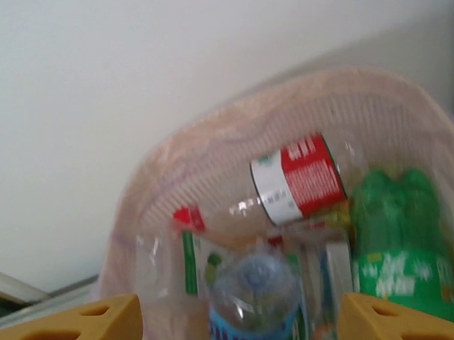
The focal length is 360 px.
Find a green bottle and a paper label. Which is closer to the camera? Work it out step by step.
Green bottle: pixel (403, 267), depth ≈ 21.1 cm
Paper label: pixel (297, 179), depth ≈ 28.2 cm
Comparison: 21.1 < 28.2
Closer to the camera: green bottle
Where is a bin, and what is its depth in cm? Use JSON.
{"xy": [403, 129], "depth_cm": 24.4}
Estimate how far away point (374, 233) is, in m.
0.233
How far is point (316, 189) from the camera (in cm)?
28.1
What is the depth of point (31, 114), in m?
0.463
